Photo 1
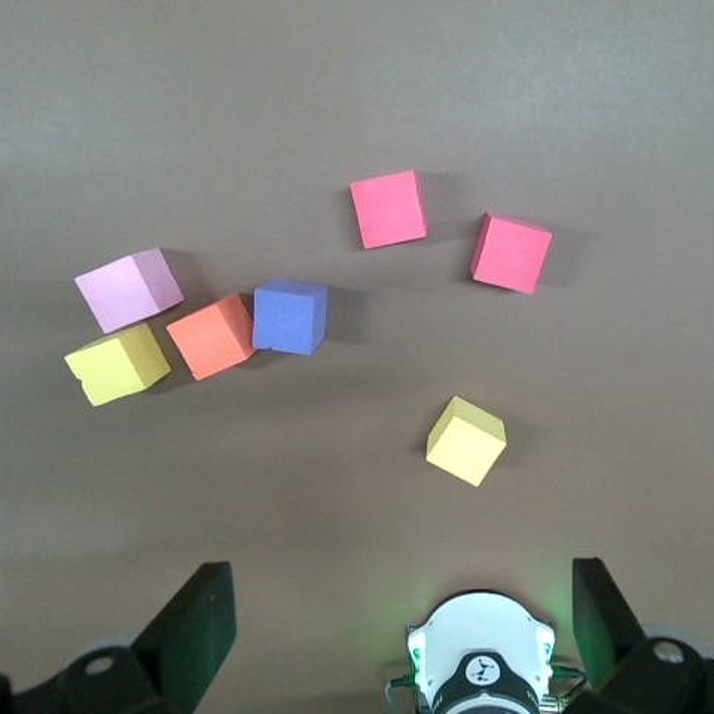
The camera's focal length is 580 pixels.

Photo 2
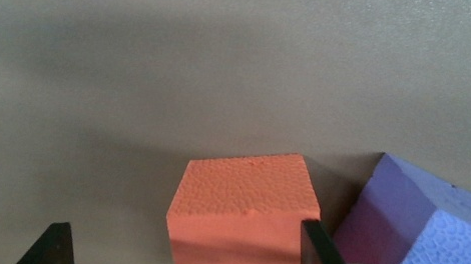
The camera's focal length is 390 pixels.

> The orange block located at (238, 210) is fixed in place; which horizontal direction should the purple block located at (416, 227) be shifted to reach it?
Left
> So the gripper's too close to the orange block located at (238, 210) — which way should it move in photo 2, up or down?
Down
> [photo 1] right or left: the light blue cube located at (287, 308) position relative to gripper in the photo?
Left
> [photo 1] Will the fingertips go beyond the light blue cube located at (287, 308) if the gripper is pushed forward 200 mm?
No
